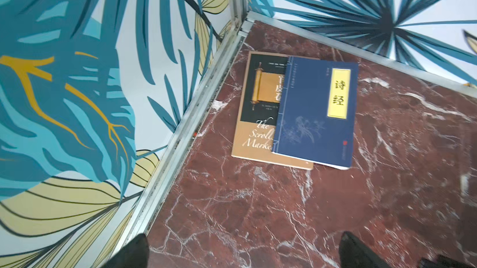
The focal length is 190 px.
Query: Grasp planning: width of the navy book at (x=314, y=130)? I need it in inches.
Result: Maybe 5.1 inches.
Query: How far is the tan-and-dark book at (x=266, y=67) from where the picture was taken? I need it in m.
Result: Maybe 0.390 metres.
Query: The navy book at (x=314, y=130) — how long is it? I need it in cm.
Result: 18.4 centimetres, roughly.
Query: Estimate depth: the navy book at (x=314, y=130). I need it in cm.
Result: 34.1 centimetres from the camera.
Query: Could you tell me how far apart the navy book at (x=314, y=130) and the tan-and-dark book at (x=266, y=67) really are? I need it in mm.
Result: The distance is about 151 millimetres.
